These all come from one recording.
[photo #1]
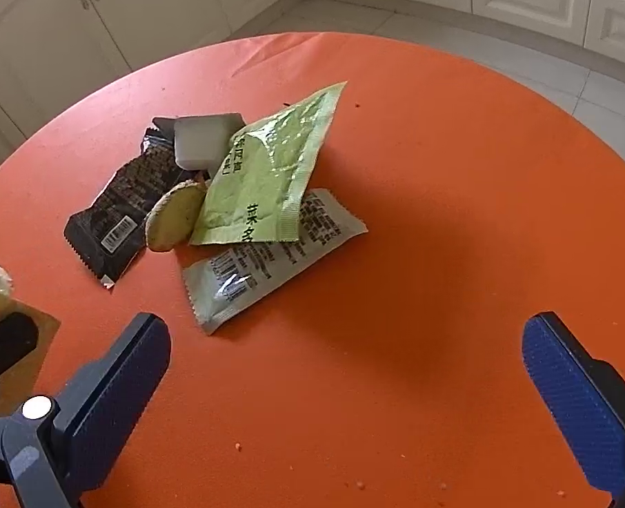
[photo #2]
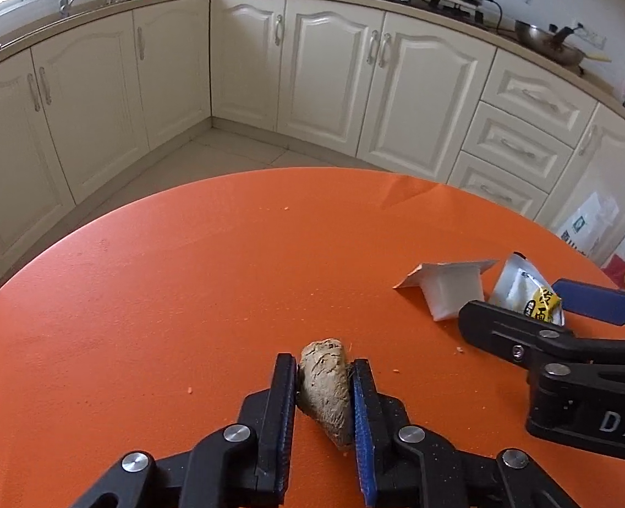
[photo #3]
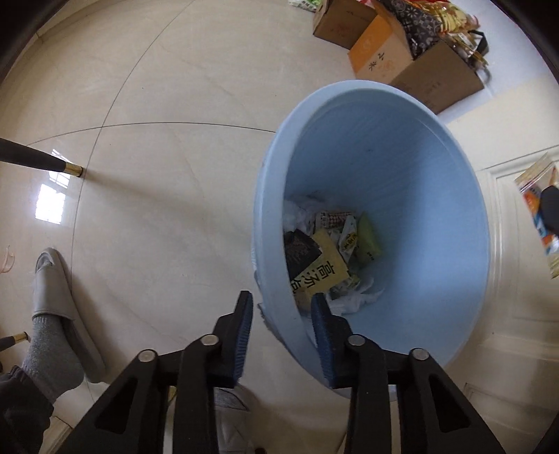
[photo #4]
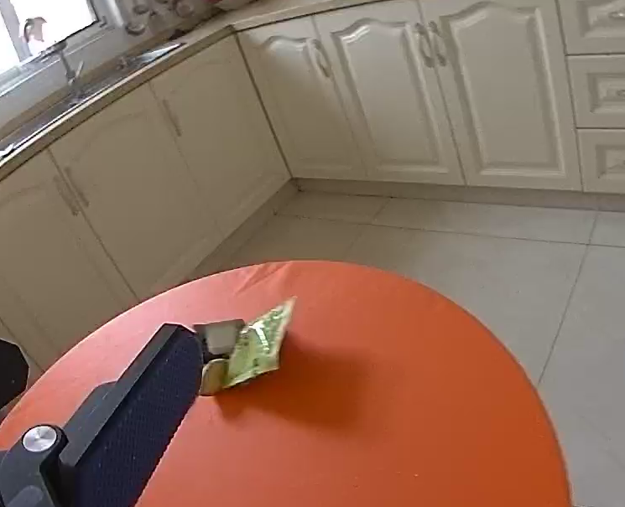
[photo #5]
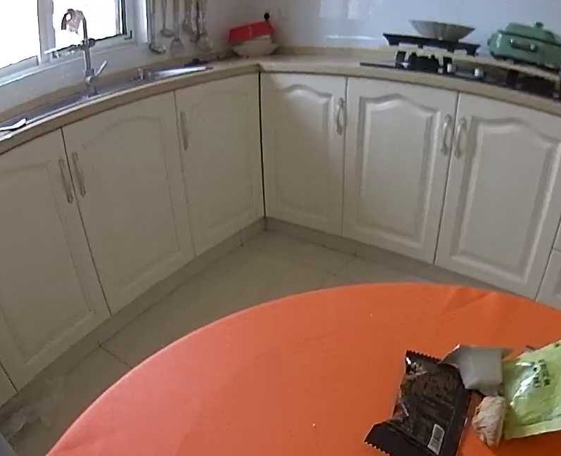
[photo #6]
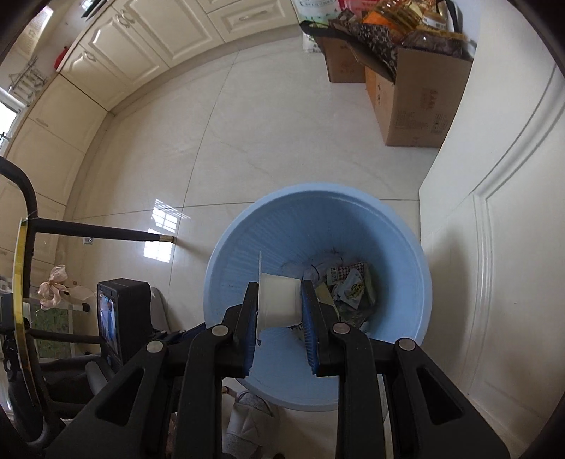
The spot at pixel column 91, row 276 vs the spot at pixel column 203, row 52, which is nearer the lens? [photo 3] the spot at pixel column 91, row 276
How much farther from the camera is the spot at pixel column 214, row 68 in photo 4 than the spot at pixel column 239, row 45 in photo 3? 1533 millimetres
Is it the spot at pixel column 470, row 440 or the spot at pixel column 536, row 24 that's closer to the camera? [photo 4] the spot at pixel column 470, row 440
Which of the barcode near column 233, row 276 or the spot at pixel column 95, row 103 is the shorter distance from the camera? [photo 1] the barcode near column 233, row 276
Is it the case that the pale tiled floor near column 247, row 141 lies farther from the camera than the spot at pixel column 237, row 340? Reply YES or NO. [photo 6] YES
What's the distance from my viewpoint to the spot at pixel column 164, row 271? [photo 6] 632 millimetres
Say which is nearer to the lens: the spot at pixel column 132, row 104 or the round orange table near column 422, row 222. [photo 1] the round orange table near column 422, row 222
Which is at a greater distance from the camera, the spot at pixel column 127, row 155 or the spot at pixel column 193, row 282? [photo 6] the spot at pixel column 127, row 155
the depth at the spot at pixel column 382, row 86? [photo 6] 375 millimetres
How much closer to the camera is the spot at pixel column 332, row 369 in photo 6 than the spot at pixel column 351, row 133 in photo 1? 155 millimetres
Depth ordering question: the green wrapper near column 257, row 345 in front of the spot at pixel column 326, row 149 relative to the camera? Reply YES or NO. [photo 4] YES
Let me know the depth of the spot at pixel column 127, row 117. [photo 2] 1210 millimetres
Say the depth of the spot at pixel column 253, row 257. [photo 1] 191 millimetres
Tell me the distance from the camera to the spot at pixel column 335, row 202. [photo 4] 2121 millimetres
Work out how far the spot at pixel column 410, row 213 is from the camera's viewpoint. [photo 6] 453 millimetres
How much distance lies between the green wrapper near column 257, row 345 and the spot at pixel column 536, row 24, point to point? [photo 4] 1207 millimetres
